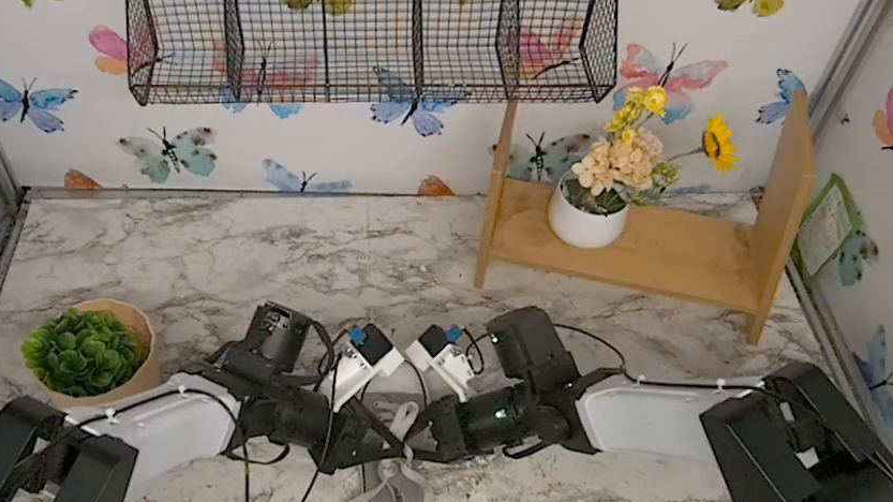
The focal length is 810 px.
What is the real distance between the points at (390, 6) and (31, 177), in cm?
63.0
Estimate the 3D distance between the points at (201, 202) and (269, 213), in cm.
10.8
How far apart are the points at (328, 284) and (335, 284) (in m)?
0.009
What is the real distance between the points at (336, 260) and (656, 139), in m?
0.455
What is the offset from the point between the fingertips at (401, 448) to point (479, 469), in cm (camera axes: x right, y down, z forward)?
9.7, 4.1, 7.8
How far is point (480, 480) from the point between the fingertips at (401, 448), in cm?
13.1
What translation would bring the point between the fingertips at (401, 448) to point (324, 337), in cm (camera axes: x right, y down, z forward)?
-8.1, -12.7, -7.5
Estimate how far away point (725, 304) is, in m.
1.032
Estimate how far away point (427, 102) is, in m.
1.147
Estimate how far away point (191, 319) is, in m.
1.092
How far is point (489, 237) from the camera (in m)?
1.060
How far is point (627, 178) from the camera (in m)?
0.934
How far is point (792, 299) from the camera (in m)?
1.117
